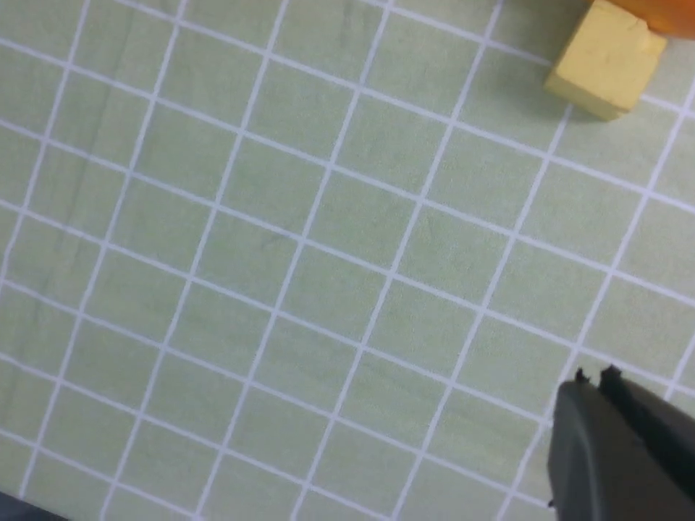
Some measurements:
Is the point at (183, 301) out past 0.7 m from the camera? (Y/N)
N.
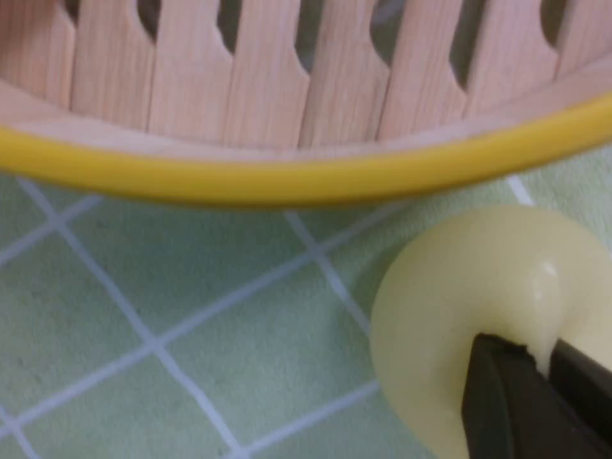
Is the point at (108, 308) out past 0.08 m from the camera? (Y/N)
Y.
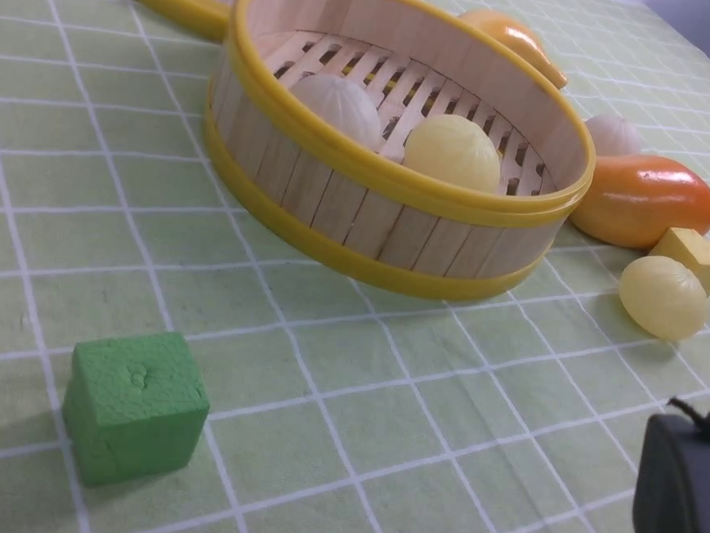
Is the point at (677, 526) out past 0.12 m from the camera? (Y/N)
N.
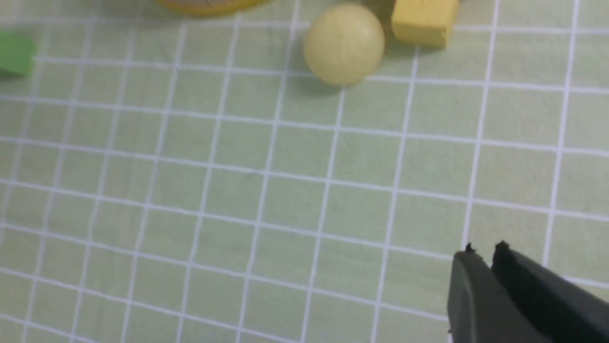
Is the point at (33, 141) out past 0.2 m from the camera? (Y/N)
Y.
